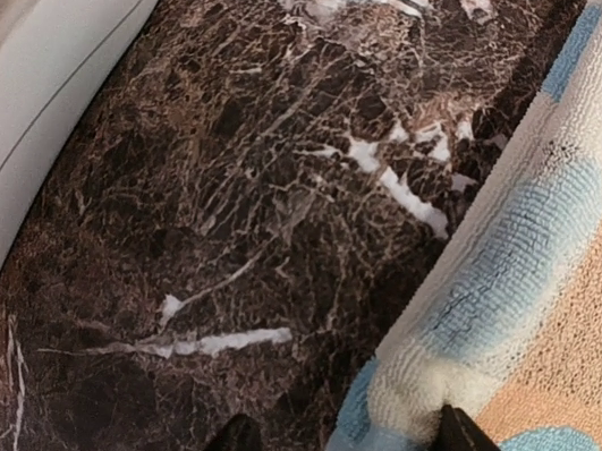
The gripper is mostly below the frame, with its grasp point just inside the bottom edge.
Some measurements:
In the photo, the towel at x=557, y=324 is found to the right of the gripper.
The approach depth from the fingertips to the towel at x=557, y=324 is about 1.1 cm.
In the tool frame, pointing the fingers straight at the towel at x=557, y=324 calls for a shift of 5.6 cm to the right and 2.5 cm up.
